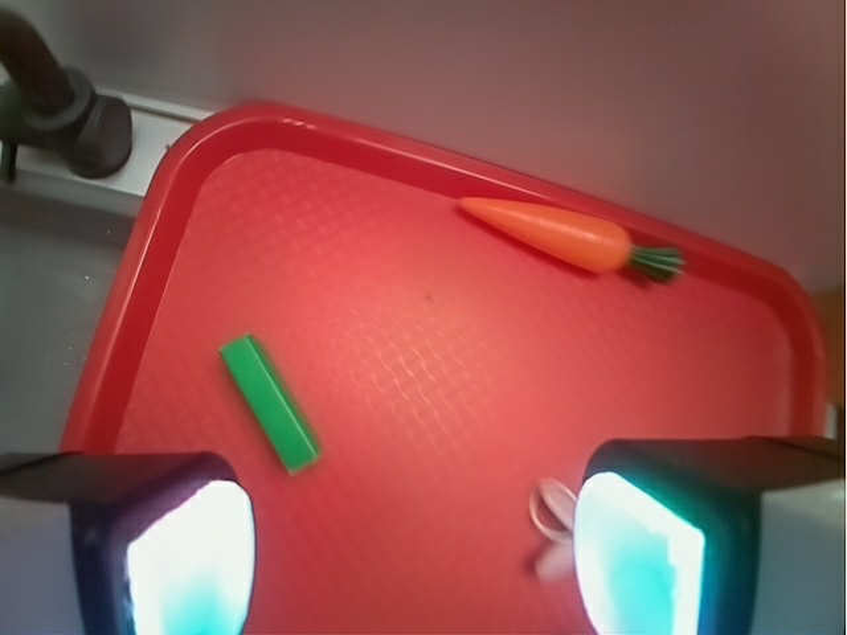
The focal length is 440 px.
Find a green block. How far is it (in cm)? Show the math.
Pixel: (257, 377)
Edge pixels: (235, 340), (307, 464)
Span in the image = √((307 − 235)² + (464 − 340)²) = 143 px
Real span ≈ 6.2 cm
Depth = focal length × real span / span in the image = 440 × 6.2 / 143 = 19.1 cm
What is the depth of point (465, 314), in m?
0.234
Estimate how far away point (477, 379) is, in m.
0.229
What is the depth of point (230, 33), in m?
0.190
